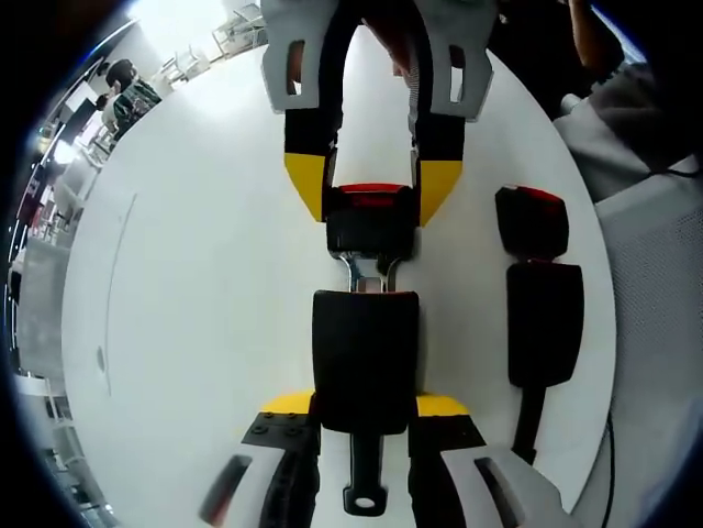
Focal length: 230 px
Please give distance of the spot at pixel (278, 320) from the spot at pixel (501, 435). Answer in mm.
169 mm
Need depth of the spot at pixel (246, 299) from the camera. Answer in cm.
14.5 cm
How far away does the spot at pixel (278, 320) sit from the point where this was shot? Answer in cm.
14.0 cm
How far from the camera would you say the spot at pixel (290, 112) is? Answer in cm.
7.9 cm
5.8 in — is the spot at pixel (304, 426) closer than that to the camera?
yep
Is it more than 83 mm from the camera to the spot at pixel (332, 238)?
yep
